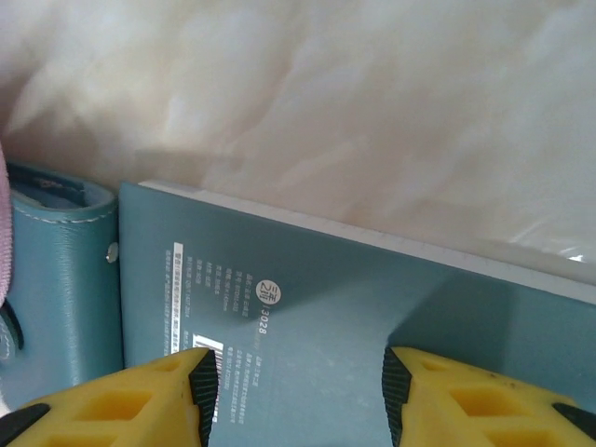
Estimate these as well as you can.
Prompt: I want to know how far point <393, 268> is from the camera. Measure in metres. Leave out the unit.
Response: 0.086

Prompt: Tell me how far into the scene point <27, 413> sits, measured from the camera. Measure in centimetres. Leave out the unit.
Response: 6.1

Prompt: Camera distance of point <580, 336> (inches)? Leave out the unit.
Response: 3.1

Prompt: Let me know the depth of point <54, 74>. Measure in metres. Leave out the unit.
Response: 0.108

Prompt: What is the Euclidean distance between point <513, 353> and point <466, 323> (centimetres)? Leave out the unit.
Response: 1.3

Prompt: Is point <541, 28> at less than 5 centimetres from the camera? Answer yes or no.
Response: No

